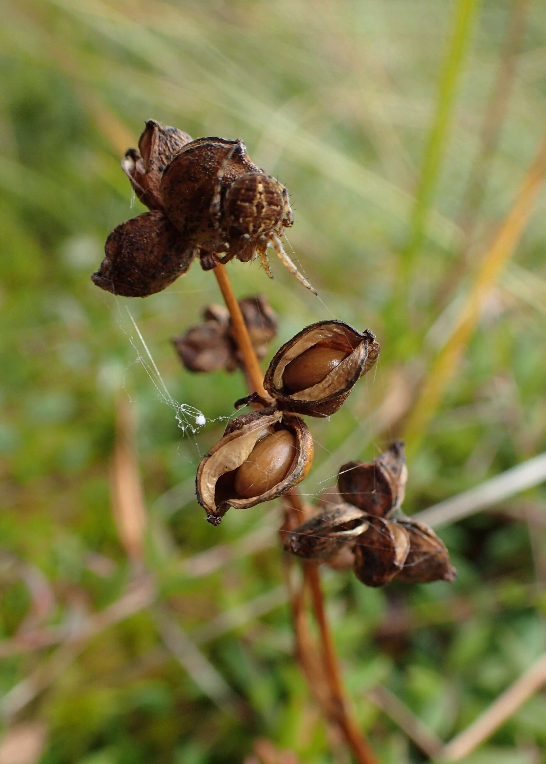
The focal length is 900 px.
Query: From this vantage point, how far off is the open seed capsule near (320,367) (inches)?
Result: About 2.1 inches
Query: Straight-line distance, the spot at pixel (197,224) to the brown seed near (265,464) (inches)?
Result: About 0.6 inches
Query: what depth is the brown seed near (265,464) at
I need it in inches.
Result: About 2.0 inches
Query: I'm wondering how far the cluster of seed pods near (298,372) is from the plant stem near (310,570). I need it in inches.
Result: About 0.6 inches
